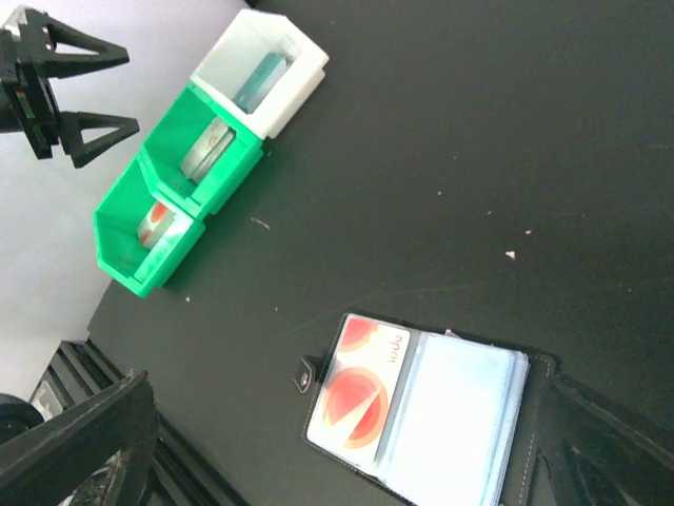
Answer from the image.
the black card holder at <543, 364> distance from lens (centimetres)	23
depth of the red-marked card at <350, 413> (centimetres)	28
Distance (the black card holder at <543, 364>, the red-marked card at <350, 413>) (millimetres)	126
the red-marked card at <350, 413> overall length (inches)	4
